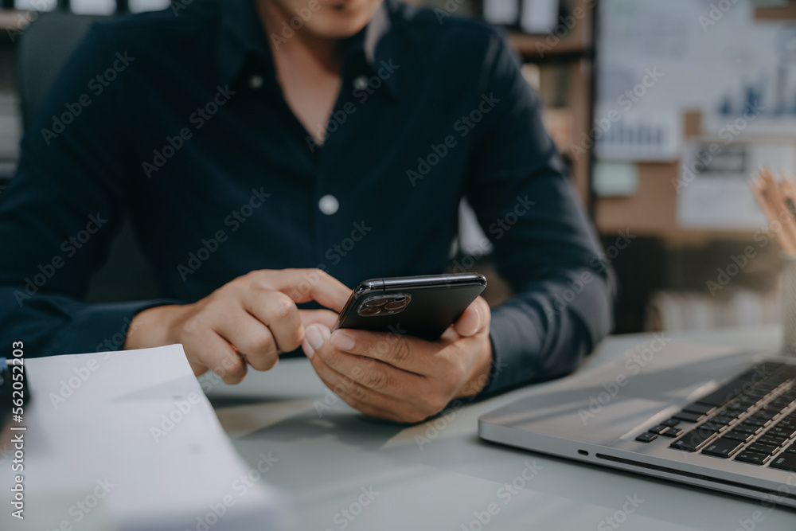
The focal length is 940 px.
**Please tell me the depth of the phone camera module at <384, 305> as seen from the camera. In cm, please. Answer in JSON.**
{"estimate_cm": 48.9}

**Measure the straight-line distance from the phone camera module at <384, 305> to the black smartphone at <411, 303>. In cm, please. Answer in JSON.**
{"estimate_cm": 1.5}

